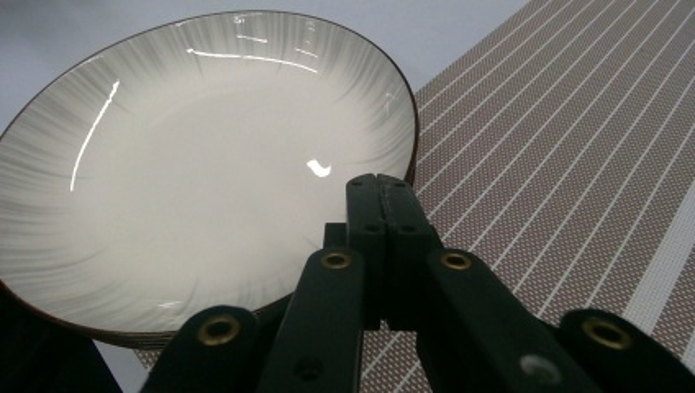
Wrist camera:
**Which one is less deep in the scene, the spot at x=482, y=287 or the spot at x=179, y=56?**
The spot at x=482, y=287

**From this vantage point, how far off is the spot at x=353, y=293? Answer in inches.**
2.5 inches

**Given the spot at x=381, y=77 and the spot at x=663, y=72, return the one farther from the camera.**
The spot at x=663, y=72

